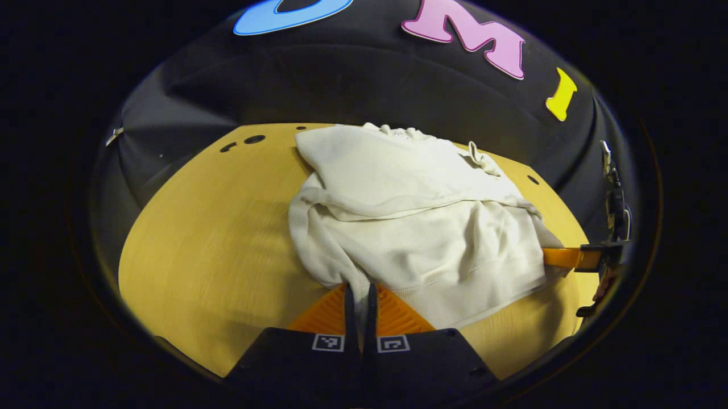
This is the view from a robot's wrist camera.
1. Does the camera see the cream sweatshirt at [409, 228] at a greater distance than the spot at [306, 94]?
No.
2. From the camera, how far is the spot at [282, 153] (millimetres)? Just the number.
318
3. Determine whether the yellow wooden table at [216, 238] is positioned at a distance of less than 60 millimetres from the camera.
No.
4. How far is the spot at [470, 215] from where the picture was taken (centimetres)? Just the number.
21.1
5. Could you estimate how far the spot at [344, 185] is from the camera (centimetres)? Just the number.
22.0
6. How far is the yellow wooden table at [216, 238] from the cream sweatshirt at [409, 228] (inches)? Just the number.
8.8
